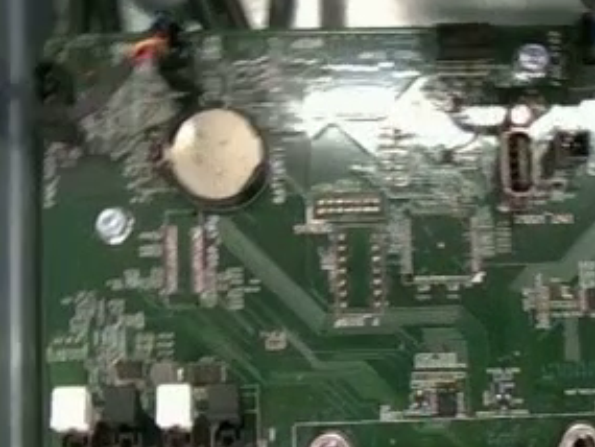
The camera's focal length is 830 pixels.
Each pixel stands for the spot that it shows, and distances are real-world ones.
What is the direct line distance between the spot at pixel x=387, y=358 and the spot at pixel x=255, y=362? 2.9 centimeters
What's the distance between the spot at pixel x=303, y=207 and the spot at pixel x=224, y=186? 1.8 centimeters
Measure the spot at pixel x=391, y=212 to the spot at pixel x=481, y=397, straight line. 4.6 centimeters
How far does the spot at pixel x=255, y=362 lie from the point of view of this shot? 18.5 centimeters
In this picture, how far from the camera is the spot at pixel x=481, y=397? 17.7 centimeters
